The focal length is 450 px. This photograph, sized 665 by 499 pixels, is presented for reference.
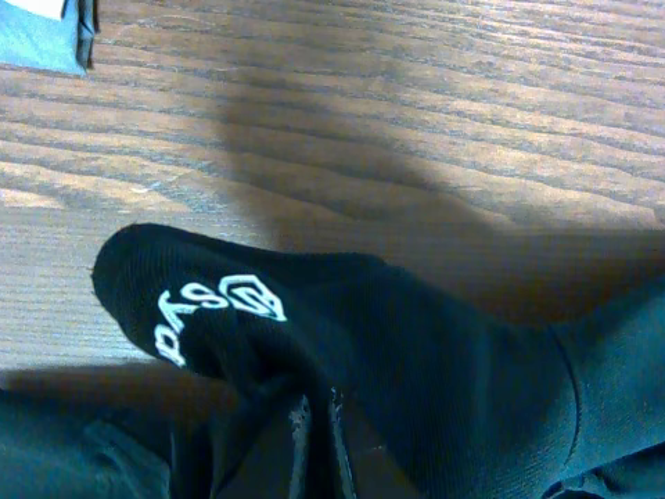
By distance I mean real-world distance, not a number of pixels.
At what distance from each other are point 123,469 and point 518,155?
0.813 feet

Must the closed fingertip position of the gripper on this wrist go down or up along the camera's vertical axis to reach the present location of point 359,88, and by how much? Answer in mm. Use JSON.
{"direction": "up", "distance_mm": 113}

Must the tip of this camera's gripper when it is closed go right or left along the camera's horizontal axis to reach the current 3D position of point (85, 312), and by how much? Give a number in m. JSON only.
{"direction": "left", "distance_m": 0.116}

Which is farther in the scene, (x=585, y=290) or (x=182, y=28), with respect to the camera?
(x=585, y=290)

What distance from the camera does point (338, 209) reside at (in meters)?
0.224

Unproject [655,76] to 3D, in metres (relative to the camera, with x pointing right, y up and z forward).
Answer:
(0.169, 0.090, 0.238)

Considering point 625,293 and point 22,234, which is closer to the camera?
point 22,234

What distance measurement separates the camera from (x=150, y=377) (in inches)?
8.59

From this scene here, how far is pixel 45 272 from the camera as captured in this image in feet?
0.687

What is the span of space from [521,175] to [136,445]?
234 mm

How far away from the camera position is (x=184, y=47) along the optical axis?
21.0 cm

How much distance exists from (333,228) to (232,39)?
10.2 centimetres

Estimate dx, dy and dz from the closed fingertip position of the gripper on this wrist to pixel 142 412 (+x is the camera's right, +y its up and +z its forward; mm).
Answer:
(-91, -47, 123)

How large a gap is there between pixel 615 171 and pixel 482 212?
0.076 meters

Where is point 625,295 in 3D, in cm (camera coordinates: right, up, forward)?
(14.7, -2.3, 22.8)

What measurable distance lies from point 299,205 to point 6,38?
0.143 meters

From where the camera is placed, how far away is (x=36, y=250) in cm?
20.8

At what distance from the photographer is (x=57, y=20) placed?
0.596 feet

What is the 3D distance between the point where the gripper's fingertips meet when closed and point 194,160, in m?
0.155

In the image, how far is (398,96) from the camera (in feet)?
0.733

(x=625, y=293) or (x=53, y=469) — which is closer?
(x=53, y=469)

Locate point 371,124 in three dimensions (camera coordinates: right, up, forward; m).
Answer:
(0.019, 0.062, 0.223)

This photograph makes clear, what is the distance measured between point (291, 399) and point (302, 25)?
0.621ft

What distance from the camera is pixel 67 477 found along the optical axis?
20.8 centimetres

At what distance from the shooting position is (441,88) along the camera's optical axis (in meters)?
0.226
